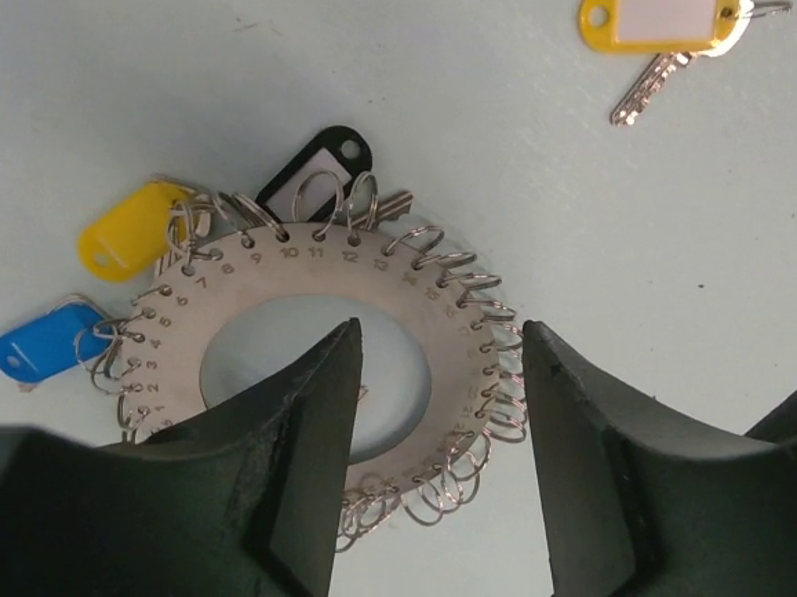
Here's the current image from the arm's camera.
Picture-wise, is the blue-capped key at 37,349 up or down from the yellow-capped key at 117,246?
Down.
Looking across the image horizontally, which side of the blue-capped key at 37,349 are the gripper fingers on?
Right.
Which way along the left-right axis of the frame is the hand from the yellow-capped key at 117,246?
Right.
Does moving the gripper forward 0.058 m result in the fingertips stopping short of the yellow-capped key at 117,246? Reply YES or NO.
NO.
